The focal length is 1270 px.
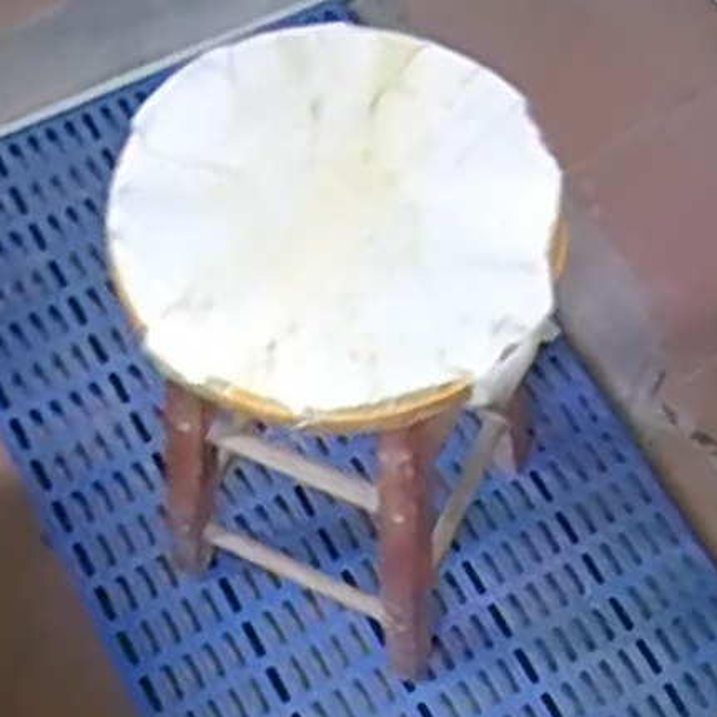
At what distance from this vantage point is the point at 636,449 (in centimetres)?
138.3

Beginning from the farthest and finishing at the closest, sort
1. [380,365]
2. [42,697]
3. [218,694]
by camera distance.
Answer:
[42,697]
[218,694]
[380,365]

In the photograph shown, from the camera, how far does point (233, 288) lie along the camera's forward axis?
0.788m

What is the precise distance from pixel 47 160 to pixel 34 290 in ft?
0.605

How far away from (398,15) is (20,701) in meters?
1.073

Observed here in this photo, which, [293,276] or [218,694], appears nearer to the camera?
[293,276]

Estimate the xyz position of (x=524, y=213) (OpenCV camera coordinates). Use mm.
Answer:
(106, -91, 809)

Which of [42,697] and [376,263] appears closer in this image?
[376,263]

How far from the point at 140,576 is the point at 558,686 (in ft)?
1.499

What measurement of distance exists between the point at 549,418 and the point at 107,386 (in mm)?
496

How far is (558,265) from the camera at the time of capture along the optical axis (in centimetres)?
80.4

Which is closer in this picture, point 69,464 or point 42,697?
point 69,464

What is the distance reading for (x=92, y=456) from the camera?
1.409 m

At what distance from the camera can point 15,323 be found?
1.492 m

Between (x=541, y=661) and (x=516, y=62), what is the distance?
94.5 cm

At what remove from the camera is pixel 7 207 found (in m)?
1.572

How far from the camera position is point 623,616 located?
1301 mm

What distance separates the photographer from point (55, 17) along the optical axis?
195.2 cm

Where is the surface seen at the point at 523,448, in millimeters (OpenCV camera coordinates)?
(183, 99, 1392)

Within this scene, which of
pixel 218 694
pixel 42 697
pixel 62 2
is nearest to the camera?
pixel 218 694

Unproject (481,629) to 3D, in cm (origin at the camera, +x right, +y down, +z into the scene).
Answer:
(12.9, 28.4, 130.1)

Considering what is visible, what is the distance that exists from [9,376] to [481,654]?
61.4 cm

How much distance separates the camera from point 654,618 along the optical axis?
4.256 ft
